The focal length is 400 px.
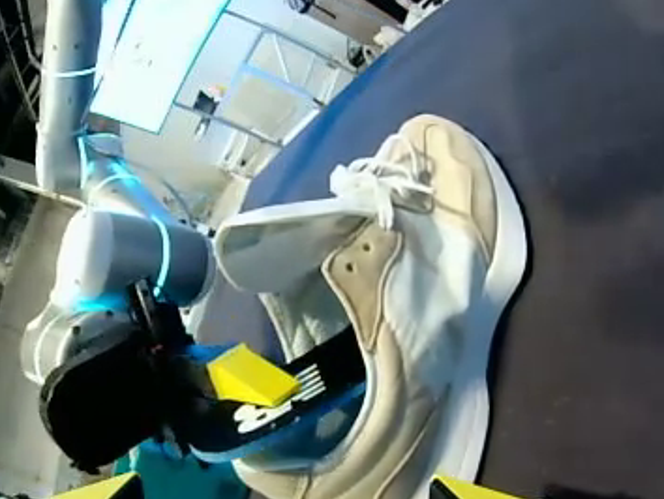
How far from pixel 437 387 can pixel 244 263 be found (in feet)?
0.378

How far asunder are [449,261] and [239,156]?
4.030 m

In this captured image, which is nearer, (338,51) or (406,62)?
(406,62)

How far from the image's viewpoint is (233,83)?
324.2 cm

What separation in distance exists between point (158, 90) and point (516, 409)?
7.089 ft

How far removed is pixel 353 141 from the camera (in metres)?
0.551

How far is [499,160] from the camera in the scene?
0.903 ft

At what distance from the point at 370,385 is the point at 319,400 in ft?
0.077

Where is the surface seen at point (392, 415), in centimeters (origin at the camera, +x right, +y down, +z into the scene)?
(2.8, 7.2, 16.3)

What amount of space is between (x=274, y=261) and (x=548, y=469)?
171 millimetres

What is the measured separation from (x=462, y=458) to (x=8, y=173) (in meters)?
7.517

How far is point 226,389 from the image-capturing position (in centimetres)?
17.1

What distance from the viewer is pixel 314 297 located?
0.742 feet

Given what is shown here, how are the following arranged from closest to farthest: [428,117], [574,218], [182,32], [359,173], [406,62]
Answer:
[574,218], [359,173], [428,117], [406,62], [182,32]

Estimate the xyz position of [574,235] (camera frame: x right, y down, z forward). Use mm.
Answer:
(137, -15, 195)

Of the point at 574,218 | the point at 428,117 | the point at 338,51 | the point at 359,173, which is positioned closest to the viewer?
the point at 574,218

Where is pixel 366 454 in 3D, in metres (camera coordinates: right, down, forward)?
(0.017, 0.089, 0.157)

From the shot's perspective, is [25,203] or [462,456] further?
[25,203]

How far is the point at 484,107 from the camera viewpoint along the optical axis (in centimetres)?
31.4

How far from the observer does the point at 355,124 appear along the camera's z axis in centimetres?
57.2

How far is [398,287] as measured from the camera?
184 mm

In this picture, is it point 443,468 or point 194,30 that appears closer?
point 443,468

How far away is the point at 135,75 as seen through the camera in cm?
180.1
